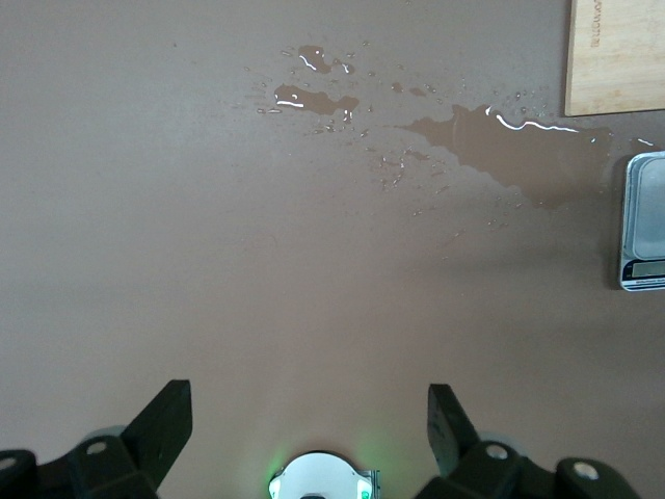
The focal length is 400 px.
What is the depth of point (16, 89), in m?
0.594
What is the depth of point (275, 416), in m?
0.714
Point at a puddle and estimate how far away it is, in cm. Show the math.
Location: (555, 163)
Endpoints: (428, 141), (602, 172)
Apparent size = √((602 - 428)² + (172 - 141)²) = 177 px
True size ≈ 25.8 cm
Distance = focal length · true size / apparent size = 400 · 25.8 / 177 = 58.3 cm
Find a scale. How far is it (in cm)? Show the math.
Location: (642, 241)
Endpoints: (642, 154), (642, 290)
Apparent size = 290 - 154 = 136 px
True size ≈ 20.3 cm
Distance = focal length · true size / apparent size = 400 · 20.3 / 136 = 59.7 cm
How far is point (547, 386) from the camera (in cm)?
67.3
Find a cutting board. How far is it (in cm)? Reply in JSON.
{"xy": [617, 35], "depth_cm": 52.8}
